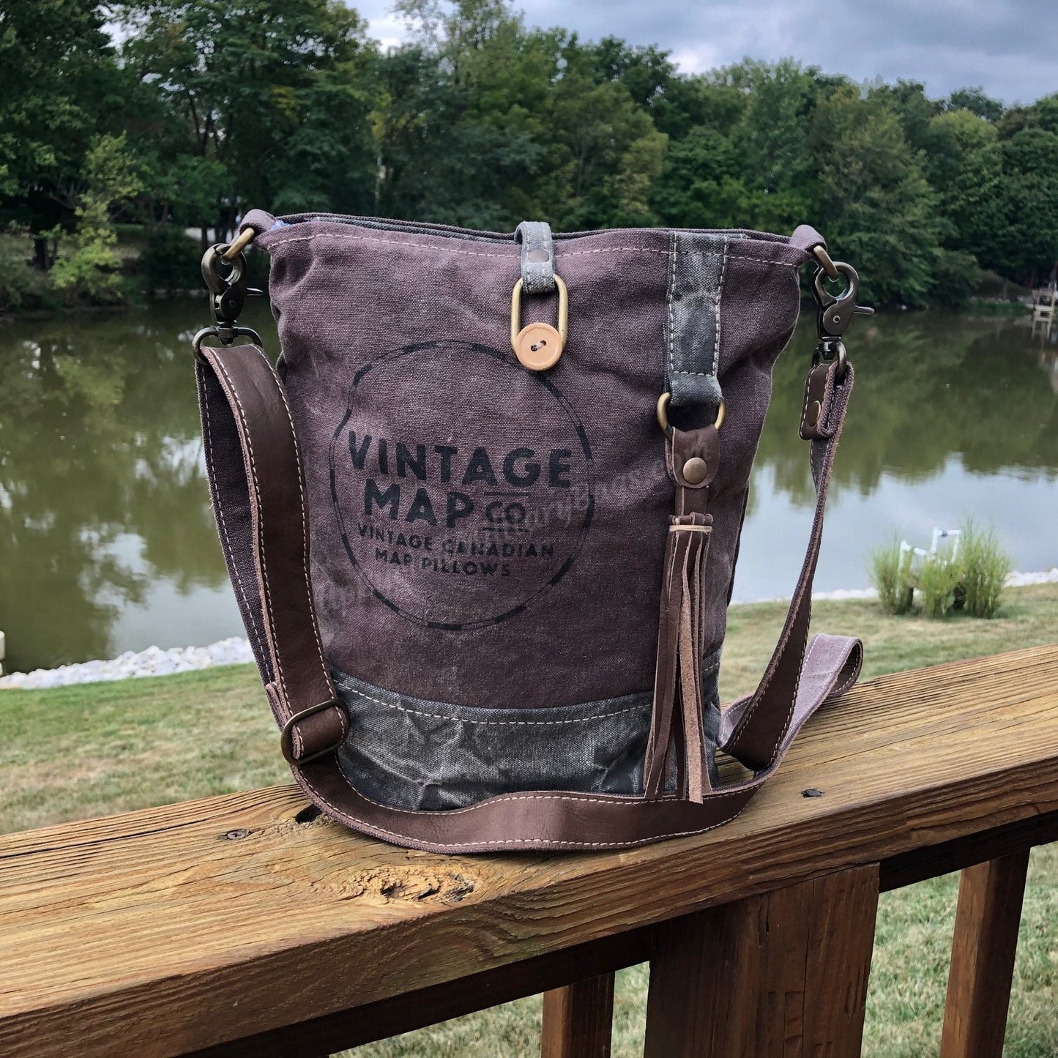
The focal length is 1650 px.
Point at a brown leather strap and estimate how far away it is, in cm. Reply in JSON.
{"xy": [308, 684], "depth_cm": 85.1}
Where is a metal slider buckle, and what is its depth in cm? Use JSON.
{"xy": [290, 734], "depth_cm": 83.9}
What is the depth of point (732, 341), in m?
0.830
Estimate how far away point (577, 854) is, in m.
0.825
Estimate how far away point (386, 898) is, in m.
0.782
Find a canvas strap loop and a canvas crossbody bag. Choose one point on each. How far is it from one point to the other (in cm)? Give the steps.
Canvas strap loop: pixel (537, 256), depth ≈ 80.5 cm
Canvas crossbody bag: pixel (512, 518), depth ≈ 81.2 cm
Offset in the image plane ≈ 12.8 cm
Depth offset = 81.2 - 80.5 = 0.7 cm
Distance = sqrt(offset in the image plane^2 + depth offset^2) = sqrt(12.8^2 + 0.7^2) = 12.8 cm
